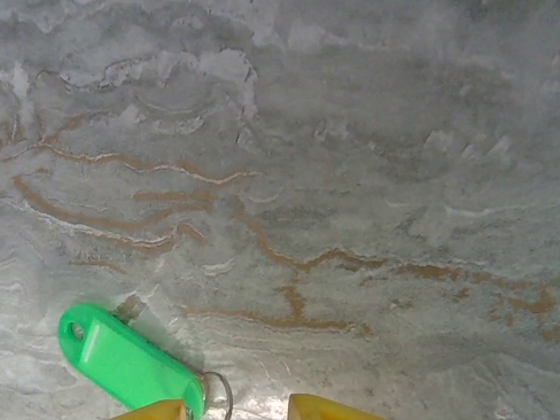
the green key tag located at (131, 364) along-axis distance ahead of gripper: 1.0 inches
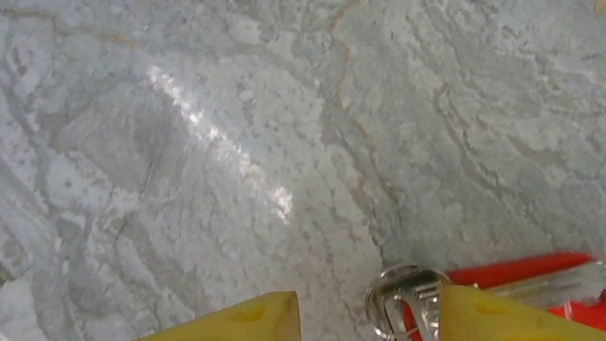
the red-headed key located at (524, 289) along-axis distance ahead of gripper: 0.4 inches
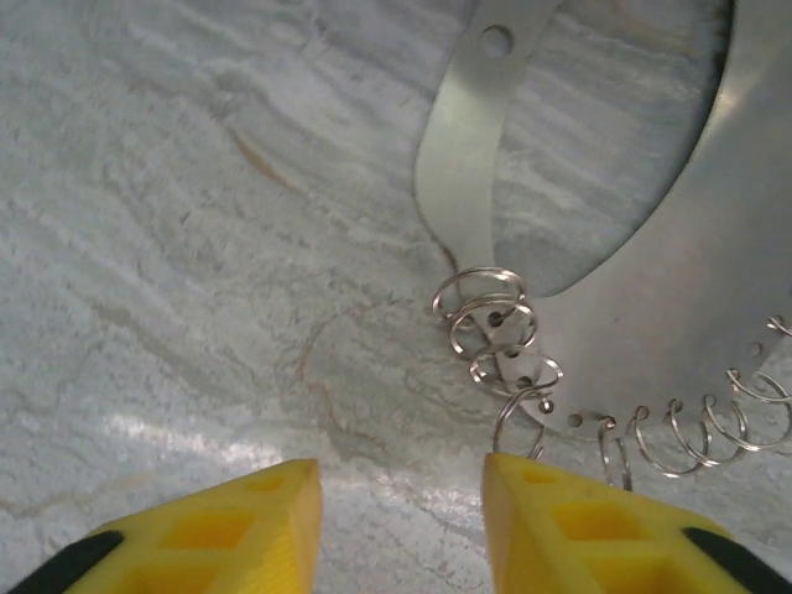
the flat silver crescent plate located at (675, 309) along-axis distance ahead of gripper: 2.1 inches
